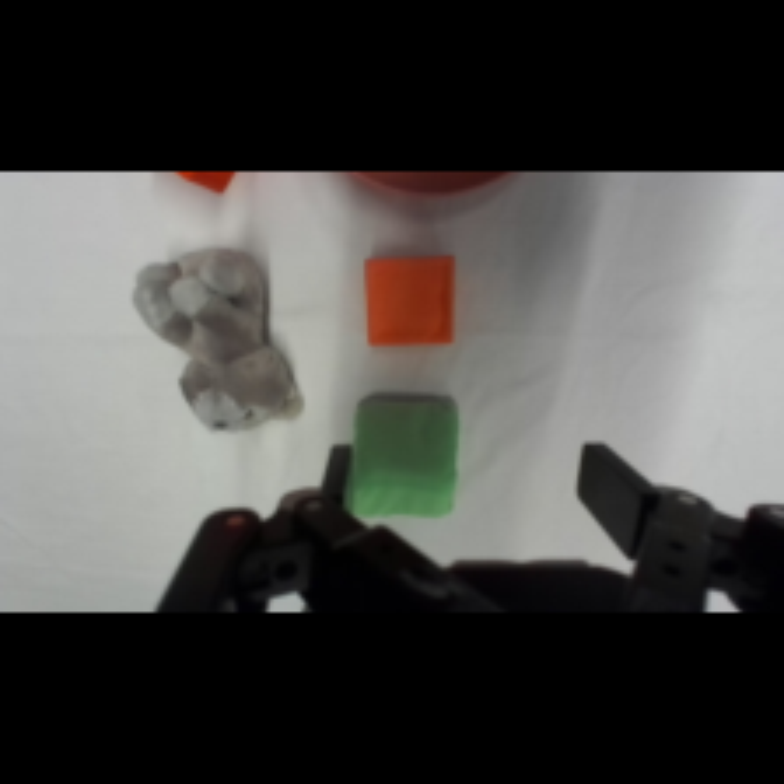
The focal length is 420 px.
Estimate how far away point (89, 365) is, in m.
0.34
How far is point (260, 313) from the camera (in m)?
0.30
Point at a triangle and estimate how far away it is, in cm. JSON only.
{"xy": [407, 456], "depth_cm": 31.4}
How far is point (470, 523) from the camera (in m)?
0.37
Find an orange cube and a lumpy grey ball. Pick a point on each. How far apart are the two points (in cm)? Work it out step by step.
Orange cube: at (411, 299), depth ≈ 27.0 cm
Lumpy grey ball: at (218, 337), depth ≈ 28.1 cm
Difference in the image plane ≈ 12.9 cm
Depth difference = 28.1 − 27.0 = 1.1 cm
Straight-line distance = √(difference in the image plane² + depth difference²) = √(12.9² + 1.1²) = 12.9 cm
